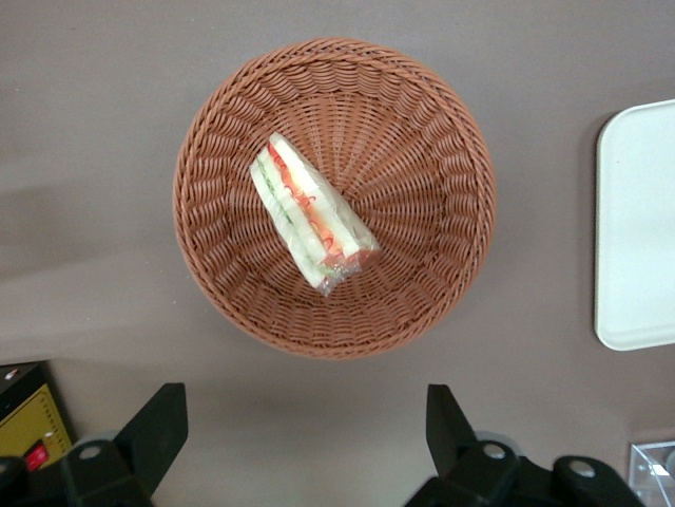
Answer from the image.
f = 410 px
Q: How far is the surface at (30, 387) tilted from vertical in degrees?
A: 3
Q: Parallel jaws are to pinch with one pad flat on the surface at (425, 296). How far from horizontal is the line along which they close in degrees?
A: 30
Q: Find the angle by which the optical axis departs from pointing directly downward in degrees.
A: 17
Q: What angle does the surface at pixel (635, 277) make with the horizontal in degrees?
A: 0
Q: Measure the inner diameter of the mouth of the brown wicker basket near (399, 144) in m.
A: 0.27
